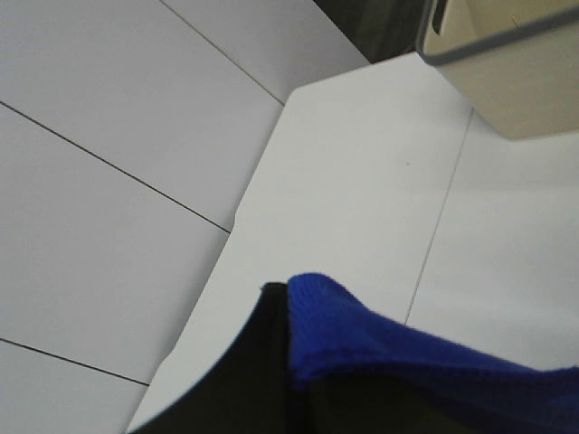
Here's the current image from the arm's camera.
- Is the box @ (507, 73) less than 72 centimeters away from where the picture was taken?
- Yes.
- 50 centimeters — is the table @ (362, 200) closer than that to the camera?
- No.
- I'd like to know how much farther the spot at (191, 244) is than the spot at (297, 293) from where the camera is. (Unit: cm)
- 100.9 centimeters.
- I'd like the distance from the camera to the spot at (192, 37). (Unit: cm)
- 111.4 centimeters.
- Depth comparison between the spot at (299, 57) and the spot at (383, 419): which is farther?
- The spot at (299, 57).
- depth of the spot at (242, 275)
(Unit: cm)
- 101.6 centimeters.
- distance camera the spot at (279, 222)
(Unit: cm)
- 101.3 centimeters.
